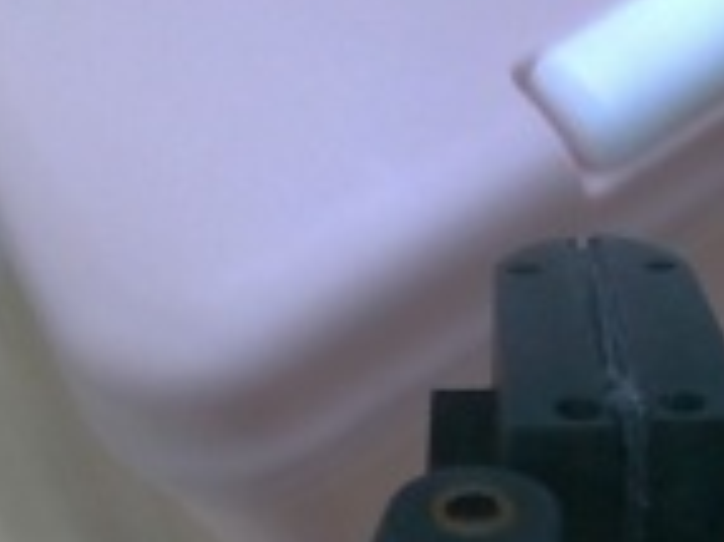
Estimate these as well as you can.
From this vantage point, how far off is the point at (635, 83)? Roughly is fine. Its depth is about 0.15 m.
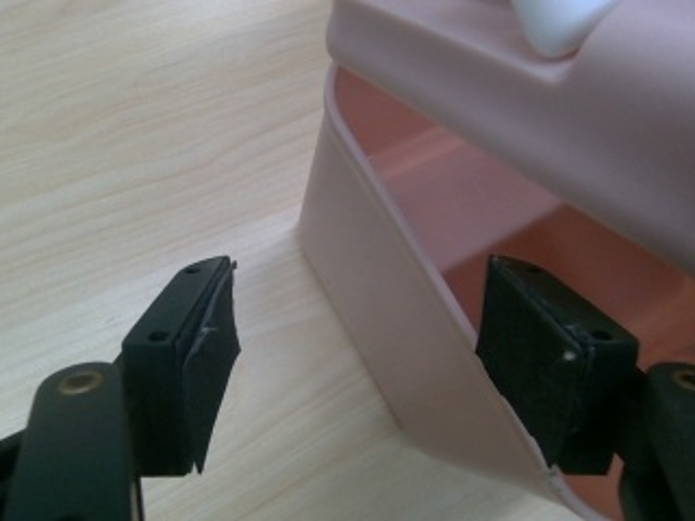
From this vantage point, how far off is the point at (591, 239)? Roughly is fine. Its depth is about 0.29 m.
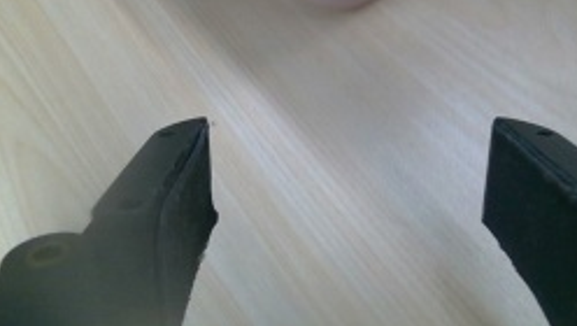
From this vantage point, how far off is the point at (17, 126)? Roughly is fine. Its depth is about 0.21 m.
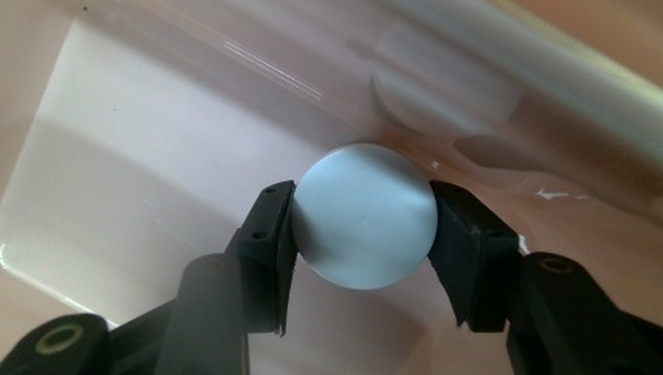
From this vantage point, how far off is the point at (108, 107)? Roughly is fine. Its depth is about 0.15 m.
